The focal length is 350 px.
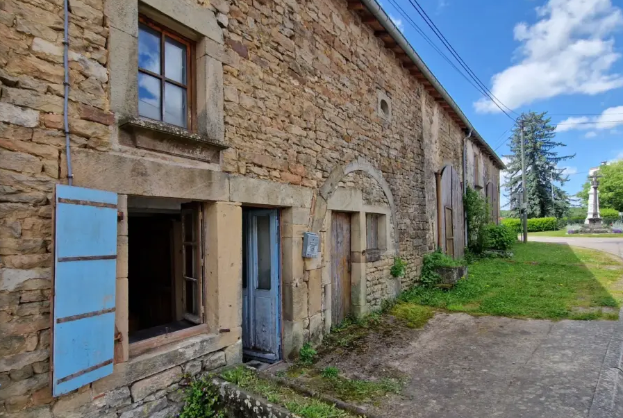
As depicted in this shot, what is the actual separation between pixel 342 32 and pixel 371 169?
240cm

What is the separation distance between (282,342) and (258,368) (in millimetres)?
451

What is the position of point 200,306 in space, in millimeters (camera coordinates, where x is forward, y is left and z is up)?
(3794, 1225, -1077)

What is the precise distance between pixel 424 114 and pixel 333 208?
16.7 ft

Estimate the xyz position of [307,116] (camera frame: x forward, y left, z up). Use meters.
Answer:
(5.21, 0.07, 1.32)

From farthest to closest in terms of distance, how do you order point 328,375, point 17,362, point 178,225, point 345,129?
point 345,129 → point 178,225 → point 328,375 → point 17,362

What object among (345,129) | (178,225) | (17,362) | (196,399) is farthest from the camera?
(345,129)

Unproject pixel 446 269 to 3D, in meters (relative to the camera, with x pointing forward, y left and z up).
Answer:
(8.76, -3.34, -1.50)

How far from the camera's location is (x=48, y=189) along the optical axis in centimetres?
254

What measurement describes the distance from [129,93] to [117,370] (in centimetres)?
234

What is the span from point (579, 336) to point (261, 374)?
4874 millimetres

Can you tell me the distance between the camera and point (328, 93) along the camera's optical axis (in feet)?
18.8

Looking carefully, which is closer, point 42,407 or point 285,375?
point 42,407

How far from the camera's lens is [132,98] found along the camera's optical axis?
3092mm

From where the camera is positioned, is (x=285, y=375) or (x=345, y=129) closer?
(x=285, y=375)

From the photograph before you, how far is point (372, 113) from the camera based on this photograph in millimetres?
7047

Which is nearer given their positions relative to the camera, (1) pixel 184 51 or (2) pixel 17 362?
(2) pixel 17 362

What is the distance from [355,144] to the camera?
6.43m

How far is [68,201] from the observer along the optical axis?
8.18 feet

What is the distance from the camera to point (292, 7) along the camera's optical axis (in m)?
5.07

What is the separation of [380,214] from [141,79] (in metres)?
5.13

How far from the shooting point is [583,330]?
18.2 ft

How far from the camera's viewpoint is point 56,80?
265 cm
